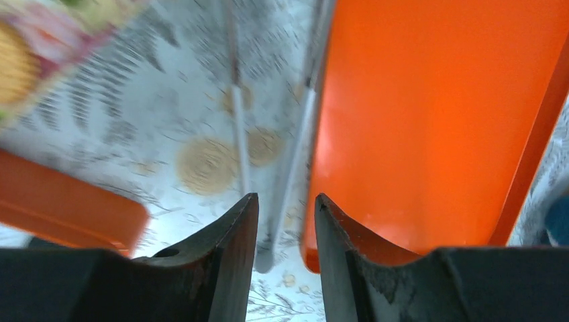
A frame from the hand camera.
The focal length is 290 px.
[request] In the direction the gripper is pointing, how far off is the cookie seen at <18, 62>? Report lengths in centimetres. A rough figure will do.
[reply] Around 7 cm to go.
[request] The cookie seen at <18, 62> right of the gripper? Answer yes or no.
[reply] no
